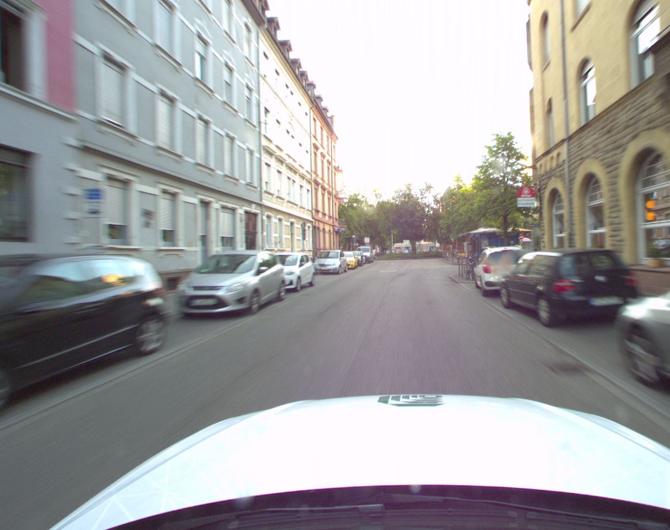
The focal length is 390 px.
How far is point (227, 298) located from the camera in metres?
9.72

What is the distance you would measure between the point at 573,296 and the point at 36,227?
38.8 feet

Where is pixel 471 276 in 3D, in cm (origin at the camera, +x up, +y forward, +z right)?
(-50, 1693, 617)

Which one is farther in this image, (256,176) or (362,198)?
(362,198)

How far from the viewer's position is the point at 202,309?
9.48 m

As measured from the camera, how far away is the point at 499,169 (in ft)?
97.3

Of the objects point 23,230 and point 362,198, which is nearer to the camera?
point 23,230

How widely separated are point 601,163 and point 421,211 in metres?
47.8

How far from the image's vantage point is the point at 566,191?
542 inches

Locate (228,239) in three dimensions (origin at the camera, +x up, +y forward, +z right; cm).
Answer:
(135, 2167, -528)

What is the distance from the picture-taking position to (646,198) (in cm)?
951

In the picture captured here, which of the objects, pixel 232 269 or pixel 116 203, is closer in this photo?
pixel 232 269

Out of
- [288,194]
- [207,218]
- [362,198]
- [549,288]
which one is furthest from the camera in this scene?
[362,198]

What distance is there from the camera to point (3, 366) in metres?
4.61

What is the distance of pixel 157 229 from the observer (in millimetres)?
15120

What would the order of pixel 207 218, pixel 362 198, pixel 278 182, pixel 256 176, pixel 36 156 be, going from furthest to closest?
pixel 362 198 → pixel 278 182 → pixel 256 176 → pixel 207 218 → pixel 36 156

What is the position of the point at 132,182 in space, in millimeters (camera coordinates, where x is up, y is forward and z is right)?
(2651, 13849, -6274)

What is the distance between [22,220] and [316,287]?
9.38 m

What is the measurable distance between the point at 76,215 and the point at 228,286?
4.83 meters

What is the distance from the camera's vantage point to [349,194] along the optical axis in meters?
56.8

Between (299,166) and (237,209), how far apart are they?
13461mm

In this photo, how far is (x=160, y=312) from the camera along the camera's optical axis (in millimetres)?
7103

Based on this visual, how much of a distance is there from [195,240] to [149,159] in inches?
155
